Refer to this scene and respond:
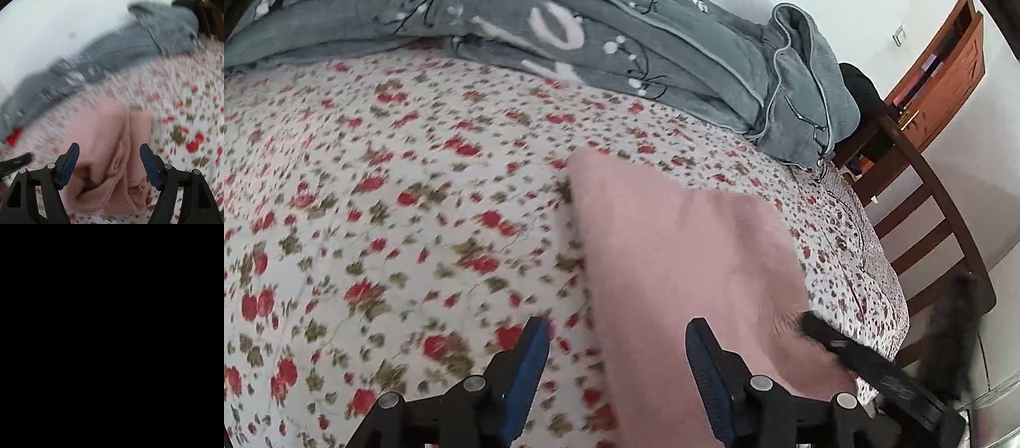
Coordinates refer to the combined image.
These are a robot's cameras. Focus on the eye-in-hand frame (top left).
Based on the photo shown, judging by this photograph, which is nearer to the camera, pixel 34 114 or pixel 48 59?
pixel 34 114

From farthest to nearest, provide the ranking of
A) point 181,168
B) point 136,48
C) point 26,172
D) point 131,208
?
point 136,48 > point 181,168 > point 131,208 > point 26,172

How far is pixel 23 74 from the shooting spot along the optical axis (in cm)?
75.3

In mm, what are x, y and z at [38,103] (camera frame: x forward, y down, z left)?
(576, -59, 477)

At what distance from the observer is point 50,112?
2.013 ft

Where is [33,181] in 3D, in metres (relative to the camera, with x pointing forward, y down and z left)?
(0.052, 0.053, 0.061)

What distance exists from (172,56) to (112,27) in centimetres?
50.7

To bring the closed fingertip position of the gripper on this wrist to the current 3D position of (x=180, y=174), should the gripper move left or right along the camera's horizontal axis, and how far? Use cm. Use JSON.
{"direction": "right", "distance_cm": 5.8}

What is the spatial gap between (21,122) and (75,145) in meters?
0.859

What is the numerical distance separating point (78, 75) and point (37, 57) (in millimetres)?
600

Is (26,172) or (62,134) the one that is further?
(62,134)

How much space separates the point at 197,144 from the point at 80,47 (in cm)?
88.7

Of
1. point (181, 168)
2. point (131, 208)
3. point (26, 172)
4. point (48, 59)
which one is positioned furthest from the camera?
point (48, 59)

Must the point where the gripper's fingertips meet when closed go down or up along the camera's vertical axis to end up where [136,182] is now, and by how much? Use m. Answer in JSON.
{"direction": "down", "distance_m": 0.058}

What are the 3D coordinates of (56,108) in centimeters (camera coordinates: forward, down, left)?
(60.2, -2.2, 34.7)

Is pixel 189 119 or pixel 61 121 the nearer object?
pixel 189 119

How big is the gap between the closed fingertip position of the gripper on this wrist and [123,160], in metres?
0.027

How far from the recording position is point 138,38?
1.332 feet

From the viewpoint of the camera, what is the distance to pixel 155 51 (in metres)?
0.428

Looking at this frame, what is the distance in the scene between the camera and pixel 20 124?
64.0 centimetres

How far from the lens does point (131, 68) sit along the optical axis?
1.568 feet

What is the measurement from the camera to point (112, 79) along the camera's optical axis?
0.491 meters

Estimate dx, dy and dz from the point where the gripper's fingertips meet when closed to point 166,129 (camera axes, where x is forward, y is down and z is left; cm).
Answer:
(5.3, -1.1, -10.4)

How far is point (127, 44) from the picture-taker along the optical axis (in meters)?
0.416

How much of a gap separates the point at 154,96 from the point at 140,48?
0.299 metres

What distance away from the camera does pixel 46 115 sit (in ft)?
2.024

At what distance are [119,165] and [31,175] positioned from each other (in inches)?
4.04
